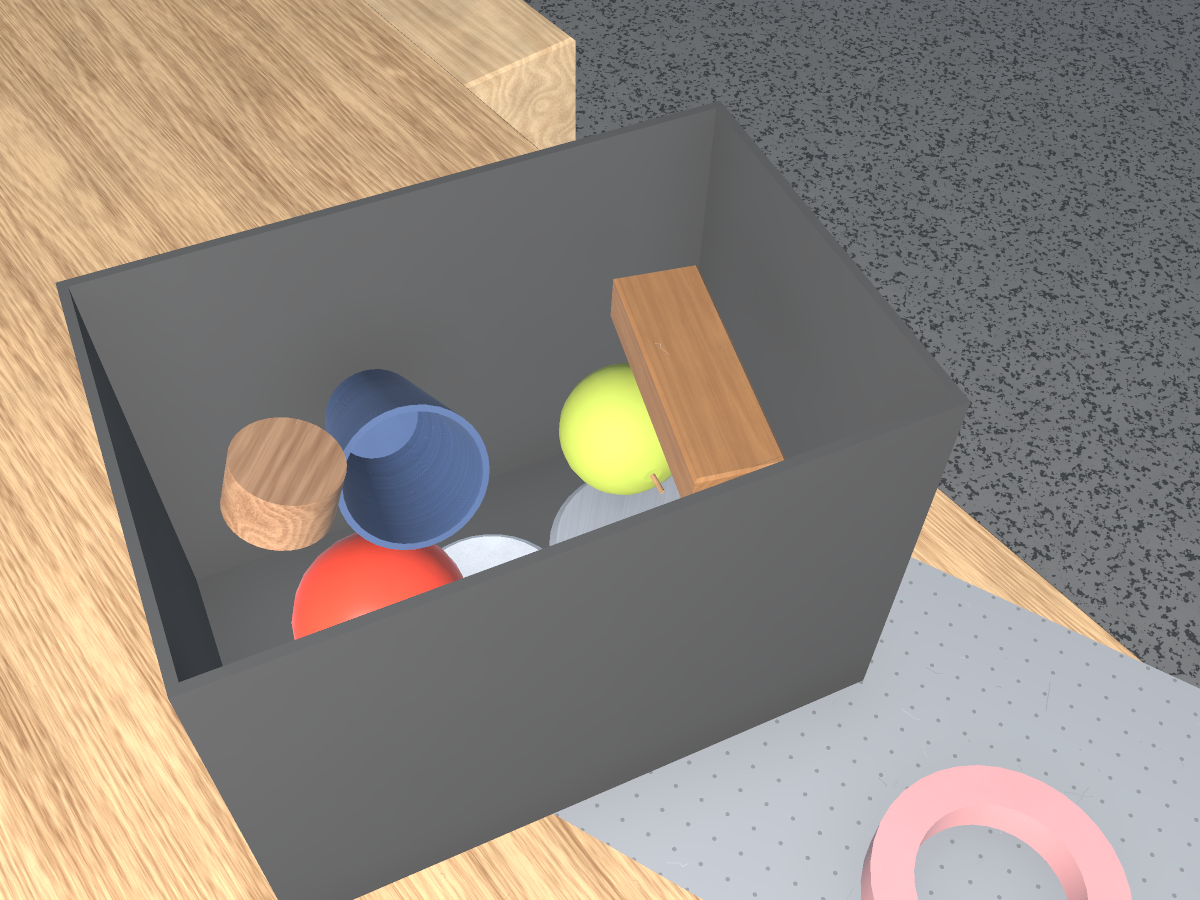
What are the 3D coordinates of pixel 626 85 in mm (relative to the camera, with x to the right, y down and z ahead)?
(44, -606, 2087)

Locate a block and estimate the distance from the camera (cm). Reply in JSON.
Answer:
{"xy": [691, 379], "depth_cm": 54.1}

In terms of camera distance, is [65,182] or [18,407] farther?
[65,182]

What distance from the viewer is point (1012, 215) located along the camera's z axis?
1.903 metres

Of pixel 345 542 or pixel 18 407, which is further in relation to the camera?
pixel 18 407

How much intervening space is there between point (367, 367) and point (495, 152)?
1.126ft

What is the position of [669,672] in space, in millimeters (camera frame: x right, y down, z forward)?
(30, 95, 534)

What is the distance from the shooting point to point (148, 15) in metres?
0.997

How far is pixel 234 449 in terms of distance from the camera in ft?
1.636

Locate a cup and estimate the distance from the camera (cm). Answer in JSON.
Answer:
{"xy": [404, 461], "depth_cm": 61.0}

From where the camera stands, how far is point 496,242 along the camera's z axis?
581 mm

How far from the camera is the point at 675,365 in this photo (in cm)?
54.5

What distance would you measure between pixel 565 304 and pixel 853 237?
4.322 feet

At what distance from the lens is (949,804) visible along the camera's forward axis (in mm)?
577

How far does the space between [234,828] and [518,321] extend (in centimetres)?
27.8

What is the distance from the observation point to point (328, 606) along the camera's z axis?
54.0 centimetres

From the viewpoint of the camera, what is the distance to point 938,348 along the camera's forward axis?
1730mm

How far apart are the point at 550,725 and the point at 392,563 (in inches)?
3.87

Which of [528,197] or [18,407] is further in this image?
[18,407]
